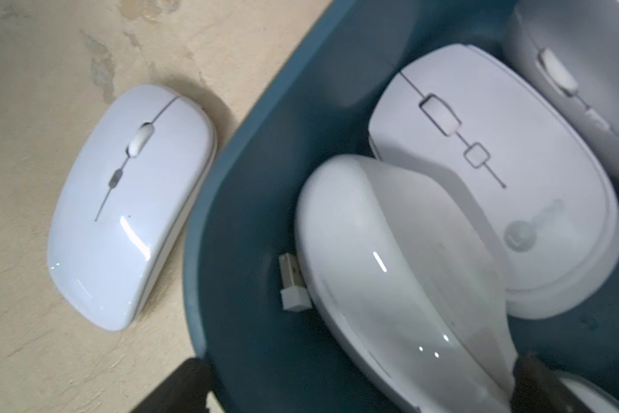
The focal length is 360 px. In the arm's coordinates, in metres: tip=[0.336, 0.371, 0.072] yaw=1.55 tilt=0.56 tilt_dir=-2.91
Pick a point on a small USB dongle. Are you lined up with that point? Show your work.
Small USB dongle: at (292, 284)
Going straight down, the gripper lands at: (370, 364)
Error right in the image ~ -0.029 m
Error up in the image ~ 0.018 m
Image right, in the arm's axes = (cos(yaw), sin(yaw)) = (cos(1.55), sin(1.55)) = (0.021, 1.000)
Image up, in the arm's axes = (-sin(yaw), cos(yaw)) = (-1.000, 0.021)
Move = error right * image right + error up * image up = -0.029 * (0.021, 1.000) + 0.018 * (-1.000, 0.021) = (-0.019, -0.029) m
Goal = tip + move = (0.336, 0.371) + (-0.019, -0.029) = (0.317, 0.342) m
Length of the move = sqrt((-0.019)**2 + (-0.029)**2) = 0.035 m
Lined up (within 0.02 m)? 0.035 >= 0.02, so no
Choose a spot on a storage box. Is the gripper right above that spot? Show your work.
Storage box: at (258, 139)
Going straight down, the gripper lands at: (370, 364)
Error right in the image ~ -0.029 m
Error up in the image ~ 0.060 m
Image right, in the arm's axes = (cos(yaw), sin(yaw)) = (cos(1.55), sin(1.55)) = (0.021, 1.000)
Image up, in the arm's axes = (-sin(yaw), cos(yaw)) = (-1.000, 0.021)
Move = error right * image right + error up * image up = -0.029 * (0.021, 1.000) + 0.060 * (-1.000, 0.021) = (-0.061, -0.028) m
Goal = tip + move = (0.336, 0.371) + (-0.061, -0.028) = (0.275, 0.343) m
Length of the move = sqrt((-0.061)**2 + (-0.028)**2) = 0.067 m
Lined up (within 0.02 m)? 0.067 >= 0.02, so no
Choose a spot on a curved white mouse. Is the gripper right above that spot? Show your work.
Curved white mouse: at (398, 282)
Going straight down, the gripper lands at: (370, 364)
Error right in the image ~ 0.008 m
Error up in the image ~ 0.024 m
Image right, in the arm's axes = (cos(yaw), sin(yaw)) = (cos(1.55), sin(1.55)) = (0.021, 1.000)
Image up, in the arm's axes = (-sin(yaw), cos(yaw)) = (-1.000, 0.021)
Move = error right * image right + error up * image up = 0.008 * (0.021, 1.000) + 0.024 * (-1.000, 0.021) = (-0.024, 0.009) m
Goal = tip + move = (0.336, 0.371) + (-0.024, 0.009) = (0.312, 0.380) m
Length of the move = sqrt((-0.024)**2 + 0.009**2) = 0.026 m
Lined up (within 0.02 m)? 0.026 >= 0.02, so no
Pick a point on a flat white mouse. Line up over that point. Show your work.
Flat white mouse: at (497, 172)
Going straight down, the gripper lands at: (370, 364)
Error right in the image ~ 0.040 m
Error up in the image ~ 0.054 m
Image right, in the arm's axes = (cos(yaw), sin(yaw)) = (cos(1.55), sin(1.55)) = (0.021, 1.000)
Image up, in the arm's axes = (-sin(yaw), cos(yaw)) = (-1.000, 0.021)
Move = error right * image right + error up * image up = 0.040 * (0.021, 1.000) + 0.054 * (-1.000, 0.021) = (-0.053, 0.041) m
Goal = tip + move = (0.336, 0.371) + (-0.053, 0.041) = (0.283, 0.412) m
Length of the move = sqrt((-0.053)**2 + 0.041**2) = 0.067 m
Lined up before the move (within 0.02 m)? 0.067 >= 0.02, so no
